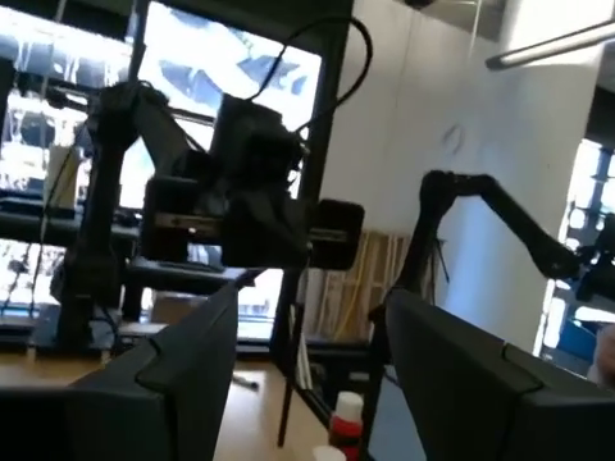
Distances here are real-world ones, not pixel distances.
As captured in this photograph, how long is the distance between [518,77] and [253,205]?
3640mm

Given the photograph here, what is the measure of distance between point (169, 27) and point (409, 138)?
2171mm

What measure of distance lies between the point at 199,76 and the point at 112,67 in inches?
25.82

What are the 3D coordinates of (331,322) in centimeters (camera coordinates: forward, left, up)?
(383.3, -20.8, -84.2)

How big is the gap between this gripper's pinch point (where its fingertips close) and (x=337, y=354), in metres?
0.759

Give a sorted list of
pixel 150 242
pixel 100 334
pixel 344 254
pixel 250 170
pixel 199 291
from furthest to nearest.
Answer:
pixel 199 291, pixel 100 334, pixel 344 254, pixel 250 170, pixel 150 242

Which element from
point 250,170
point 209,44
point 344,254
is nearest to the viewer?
point 250,170

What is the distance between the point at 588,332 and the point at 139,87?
3972 millimetres

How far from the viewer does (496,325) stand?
3.293 meters

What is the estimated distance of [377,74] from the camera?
3.548 m

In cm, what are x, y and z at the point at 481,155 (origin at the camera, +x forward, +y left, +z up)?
(351.0, -140.7, 61.1)

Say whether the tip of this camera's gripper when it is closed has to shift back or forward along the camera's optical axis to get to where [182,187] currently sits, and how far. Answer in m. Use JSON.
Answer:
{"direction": "forward", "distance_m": 0.189}

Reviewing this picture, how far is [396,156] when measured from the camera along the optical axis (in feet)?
12.135

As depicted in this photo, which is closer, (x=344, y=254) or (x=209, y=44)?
(x=344, y=254)

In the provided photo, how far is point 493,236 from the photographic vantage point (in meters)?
3.450

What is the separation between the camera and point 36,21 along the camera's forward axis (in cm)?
269.6

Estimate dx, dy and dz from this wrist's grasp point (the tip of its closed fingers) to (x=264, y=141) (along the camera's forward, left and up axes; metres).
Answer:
(0.226, 0.036, 0.092)

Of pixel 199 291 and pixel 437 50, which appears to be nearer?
pixel 199 291

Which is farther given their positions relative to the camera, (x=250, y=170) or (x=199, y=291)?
(x=199, y=291)

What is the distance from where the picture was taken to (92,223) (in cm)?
61.5

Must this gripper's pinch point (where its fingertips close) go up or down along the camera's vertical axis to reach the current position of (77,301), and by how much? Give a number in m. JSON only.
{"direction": "down", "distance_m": 0.094}

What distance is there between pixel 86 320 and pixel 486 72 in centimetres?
363.3

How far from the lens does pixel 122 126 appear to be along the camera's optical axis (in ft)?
1.944

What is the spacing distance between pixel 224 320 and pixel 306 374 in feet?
2.166

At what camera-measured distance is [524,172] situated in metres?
3.339

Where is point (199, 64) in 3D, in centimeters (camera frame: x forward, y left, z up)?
(325.9, 87.0, 132.7)

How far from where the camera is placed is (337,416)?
1.488 ft
